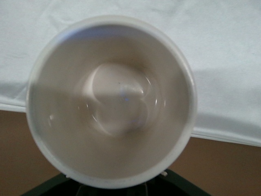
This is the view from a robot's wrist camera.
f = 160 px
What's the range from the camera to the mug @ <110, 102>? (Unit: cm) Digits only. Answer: 17.9
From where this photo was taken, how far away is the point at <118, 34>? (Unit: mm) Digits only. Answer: 118
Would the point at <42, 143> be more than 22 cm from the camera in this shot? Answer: no
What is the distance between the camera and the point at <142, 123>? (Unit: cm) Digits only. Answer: 17.8
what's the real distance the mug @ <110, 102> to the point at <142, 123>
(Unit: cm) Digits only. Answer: 4.3
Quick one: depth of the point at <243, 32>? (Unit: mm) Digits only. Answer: 254
